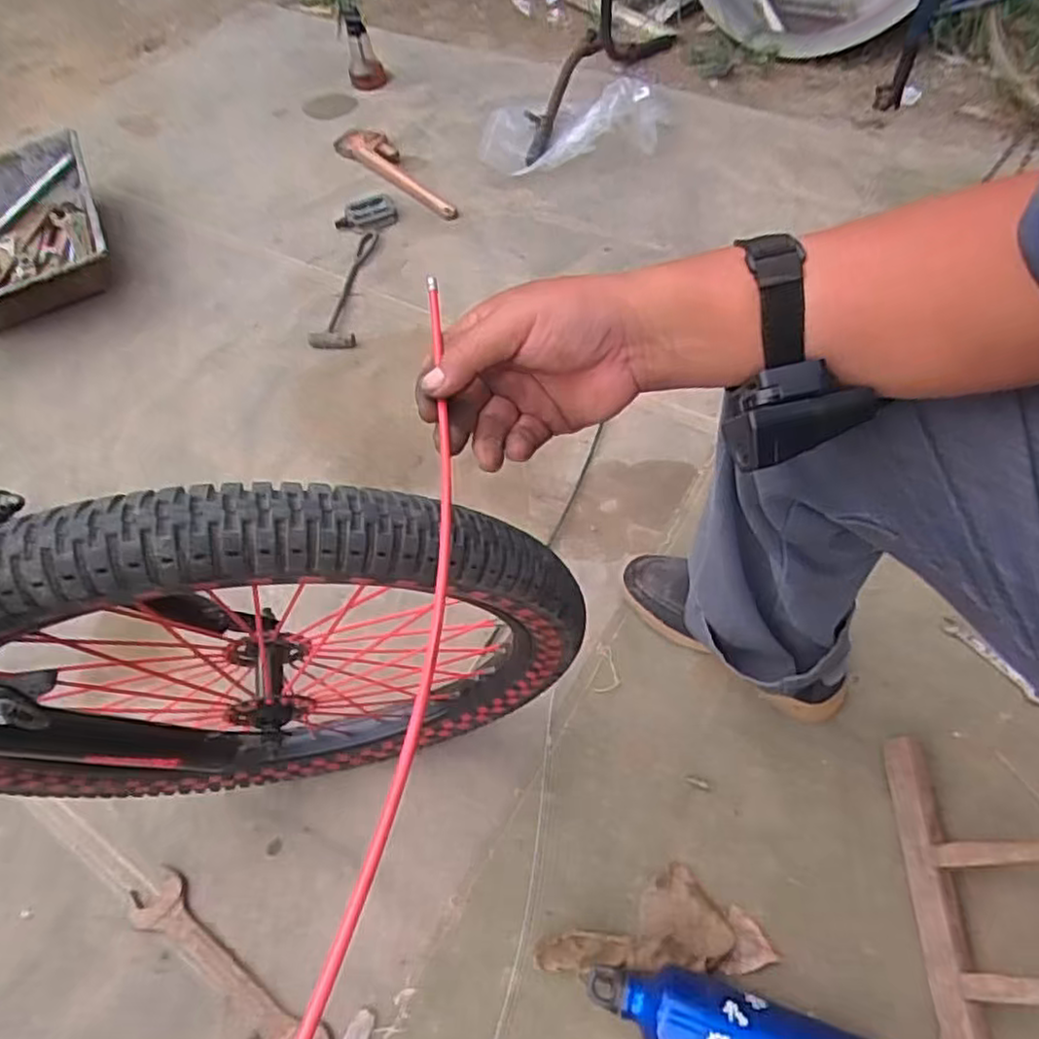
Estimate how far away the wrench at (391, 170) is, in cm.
143.6
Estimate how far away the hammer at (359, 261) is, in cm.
123.2
